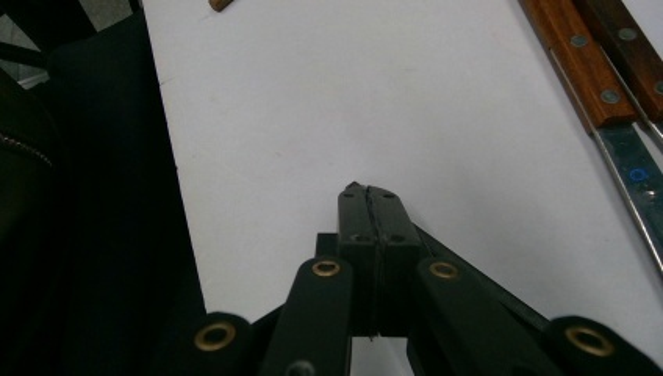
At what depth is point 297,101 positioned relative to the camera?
0.148m

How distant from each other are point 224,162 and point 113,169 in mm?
123

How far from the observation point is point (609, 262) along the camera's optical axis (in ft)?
0.340

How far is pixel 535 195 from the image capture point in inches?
4.55

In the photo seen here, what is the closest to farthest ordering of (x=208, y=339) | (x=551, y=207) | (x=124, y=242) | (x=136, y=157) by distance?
(x=208, y=339) → (x=551, y=207) → (x=124, y=242) → (x=136, y=157)

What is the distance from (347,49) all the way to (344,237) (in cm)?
11.2

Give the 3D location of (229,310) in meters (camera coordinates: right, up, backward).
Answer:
(-0.034, -0.041, -0.113)

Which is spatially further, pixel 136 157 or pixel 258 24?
pixel 136 157

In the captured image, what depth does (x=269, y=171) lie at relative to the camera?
0.439 feet

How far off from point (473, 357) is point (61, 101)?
0.313 meters

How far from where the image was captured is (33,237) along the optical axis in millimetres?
175

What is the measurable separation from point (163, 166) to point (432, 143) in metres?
0.173

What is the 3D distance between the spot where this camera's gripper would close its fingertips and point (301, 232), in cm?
2.3

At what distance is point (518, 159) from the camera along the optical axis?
122 mm

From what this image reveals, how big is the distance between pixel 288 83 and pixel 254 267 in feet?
0.269

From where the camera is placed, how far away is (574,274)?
0.103 m

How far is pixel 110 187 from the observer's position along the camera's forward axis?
0.693ft

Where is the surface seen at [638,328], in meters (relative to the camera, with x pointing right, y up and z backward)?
(0.087, -0.039, -0.095)

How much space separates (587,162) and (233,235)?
0.420ft

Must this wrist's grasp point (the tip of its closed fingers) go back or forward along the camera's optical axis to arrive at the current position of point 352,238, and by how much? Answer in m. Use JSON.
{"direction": "back", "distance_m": 0.040}

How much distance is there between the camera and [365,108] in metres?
0.141

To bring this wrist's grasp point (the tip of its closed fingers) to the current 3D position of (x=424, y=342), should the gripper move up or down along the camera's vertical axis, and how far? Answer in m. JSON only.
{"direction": "down", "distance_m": 0.022}

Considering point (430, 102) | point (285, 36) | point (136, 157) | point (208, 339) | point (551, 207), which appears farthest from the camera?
point (136, 157)

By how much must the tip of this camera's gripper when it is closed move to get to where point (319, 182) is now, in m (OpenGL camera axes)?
(-0.013, 0.009, -0.016)

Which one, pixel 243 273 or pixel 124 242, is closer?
pixel 243 273

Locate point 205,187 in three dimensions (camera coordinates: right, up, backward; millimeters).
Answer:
(-50, 0, -135)
